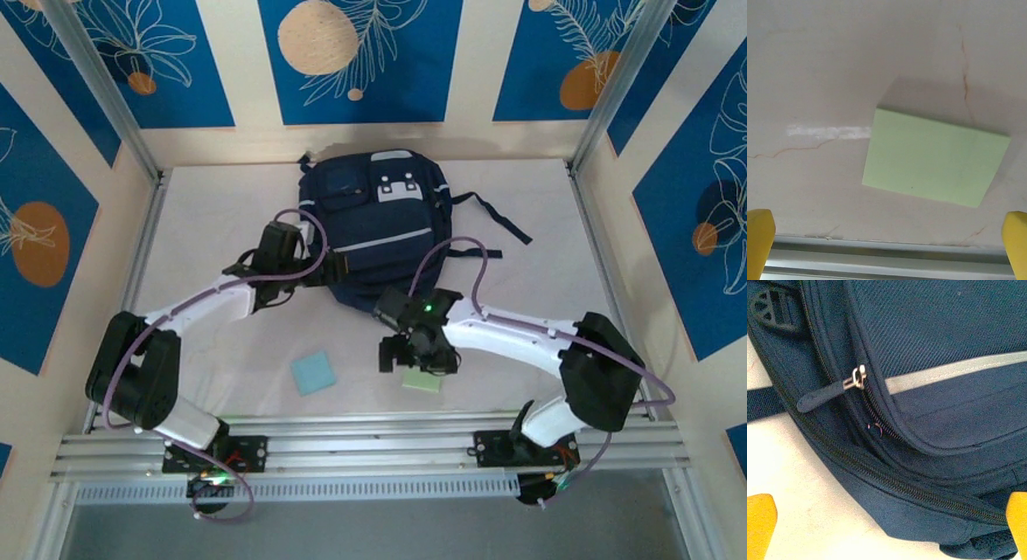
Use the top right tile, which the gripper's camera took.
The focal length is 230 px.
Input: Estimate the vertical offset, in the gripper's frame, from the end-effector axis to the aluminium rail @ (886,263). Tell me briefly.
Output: You need 96mm down.
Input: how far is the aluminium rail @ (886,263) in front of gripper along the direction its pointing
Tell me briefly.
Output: The aluminium rail @ (886,263) is 48mm ahead.
